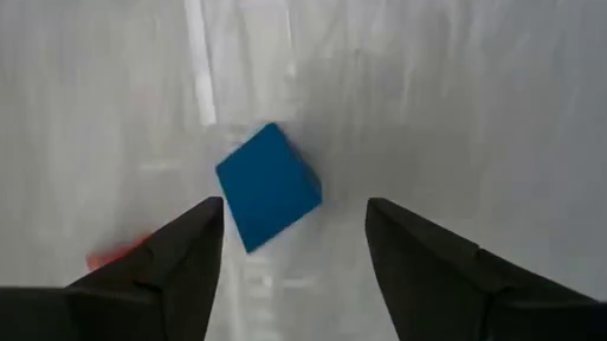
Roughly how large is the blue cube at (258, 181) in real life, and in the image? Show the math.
Physical size ≈ 3.3 cm
Edge pixels: (236, 150), (288, 224)
Apparent size = √((288 - 236)² + (224 - 150)²) = 90 px
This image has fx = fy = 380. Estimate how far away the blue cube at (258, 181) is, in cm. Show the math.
Distance from the camera = focal length × physical size / apparent size = 380 × 3.3 / 90 = 13.9 cm
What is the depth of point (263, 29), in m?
0.14
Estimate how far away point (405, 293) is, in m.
0.08
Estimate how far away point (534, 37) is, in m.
0.12
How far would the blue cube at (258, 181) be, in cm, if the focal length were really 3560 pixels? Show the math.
Distance from the camera = focal length × physical size / apparent size = 3560 × 3.3 / 90 = 130.5 cm
